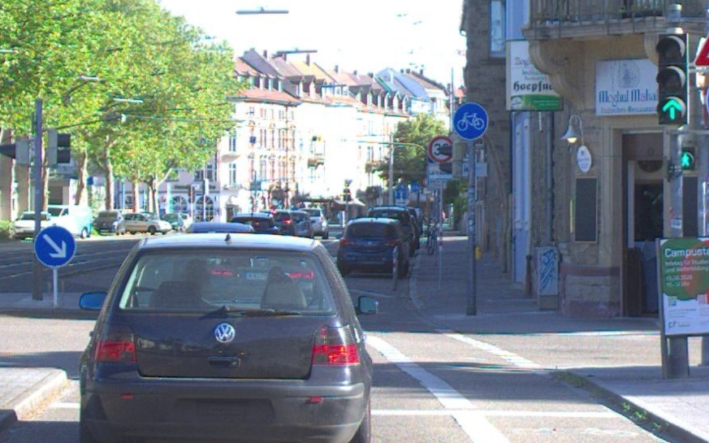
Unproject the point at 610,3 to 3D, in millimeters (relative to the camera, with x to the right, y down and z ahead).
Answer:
(3816, -3231, 41557)

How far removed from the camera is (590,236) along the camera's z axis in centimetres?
4513

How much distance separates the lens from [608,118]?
1641 inches

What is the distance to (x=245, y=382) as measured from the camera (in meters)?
15.3

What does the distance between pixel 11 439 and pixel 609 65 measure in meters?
24.9

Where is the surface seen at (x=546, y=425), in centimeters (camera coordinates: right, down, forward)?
(146, 153, 2108)

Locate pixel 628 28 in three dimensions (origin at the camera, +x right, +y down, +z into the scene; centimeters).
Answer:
(394, -275, 3997)

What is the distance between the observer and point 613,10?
41493 mm

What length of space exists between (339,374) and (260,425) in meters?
0.63

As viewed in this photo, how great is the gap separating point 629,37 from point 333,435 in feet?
83.1

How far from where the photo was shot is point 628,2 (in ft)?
136

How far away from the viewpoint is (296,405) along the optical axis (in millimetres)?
15175

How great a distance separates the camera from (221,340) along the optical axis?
15.4 metres

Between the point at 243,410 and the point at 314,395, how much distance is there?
1.33 feet

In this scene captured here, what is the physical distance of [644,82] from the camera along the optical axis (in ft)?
134

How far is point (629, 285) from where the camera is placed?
41.4 m
